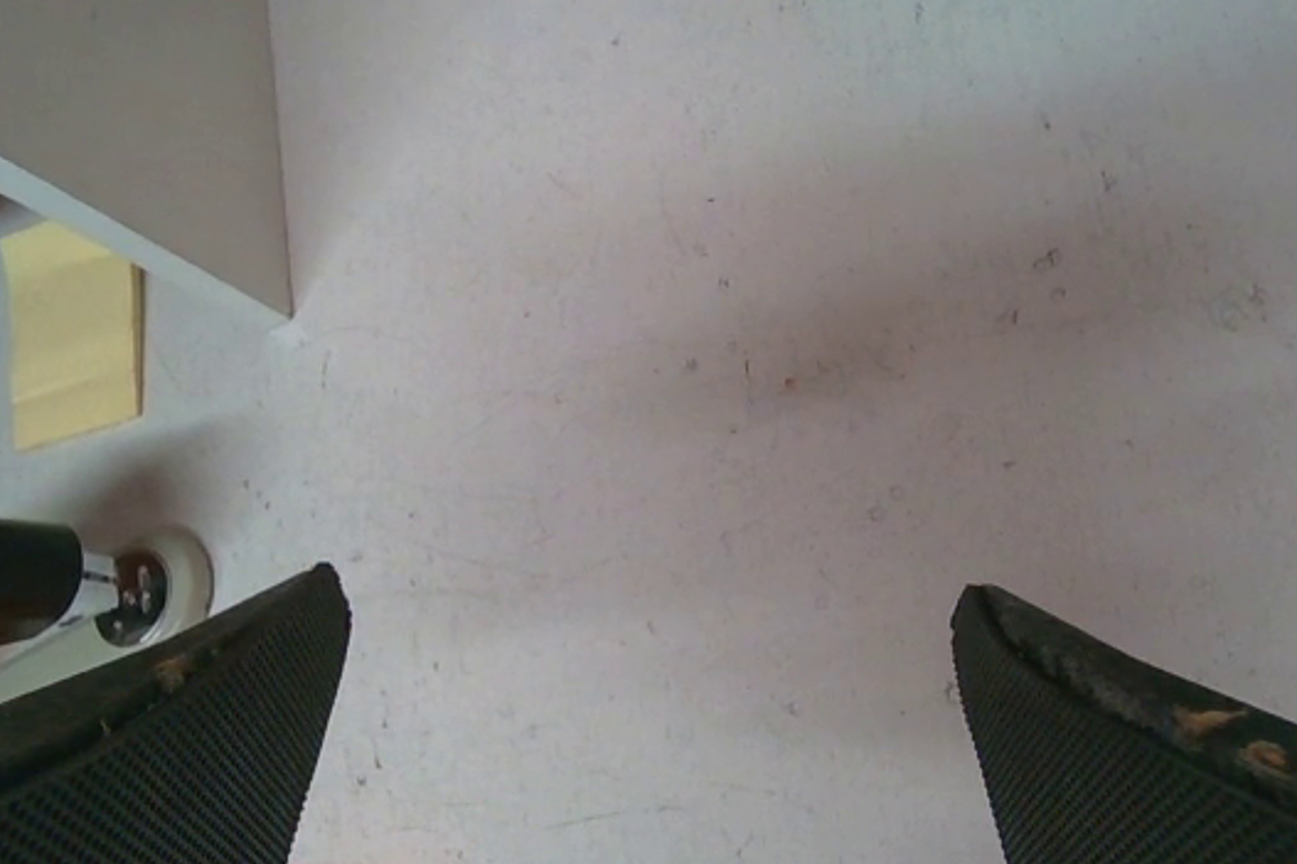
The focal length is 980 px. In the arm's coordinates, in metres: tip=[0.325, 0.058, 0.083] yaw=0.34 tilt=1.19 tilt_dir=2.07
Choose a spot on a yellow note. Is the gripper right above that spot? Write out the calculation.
Yellow note: pixel (75, 291)
Spot straight below the gripper: (775, 653)
Gap right in the image ≈ -0.231 m
Gap up in the image ≈ 0.122 m
Image right, in the arm's axes = (cos(yaw), sin(yaw)) = (cos(0.34), sin(0.34)) = (0.943, 0.333)
Image up, in the arm's axes = (-sin(yaw), cos(yaw)) = (-0.333, 0.943)
Move = gap right × image right + gap up × image up = -0.231 × (0.943, 0.333) + 0.122 × (-0.333, 0.943) = (-0.258, 0.038) m
Target = tip + move = (0.325, 0.058) + (-0.258, 0.038) = (0.067, 0.096) m
Distance to move = √((-0.258)² + 0.038²) = 0.261 m
Lined up (within 0.02 m)? 0.261 ≥ 0.02, so no
